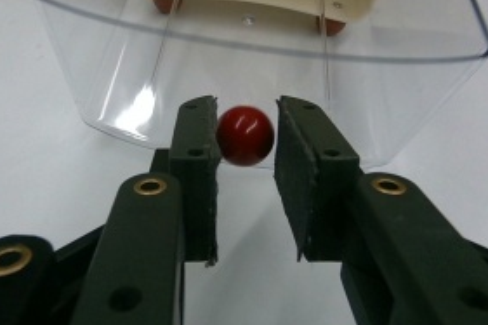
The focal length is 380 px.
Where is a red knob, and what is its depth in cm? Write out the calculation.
Position in the image: (245, 136)
Opposite edges: (245, 106), (245, 165)
Apparent span = 165 - 106 = 59 px
True span ≈ 1.7 cm
Depth = focal length * true span / apparent span = 380 * 1.7 / 59 = 10.9 cm
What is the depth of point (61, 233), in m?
0.124
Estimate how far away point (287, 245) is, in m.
0.129
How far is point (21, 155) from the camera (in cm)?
14.3
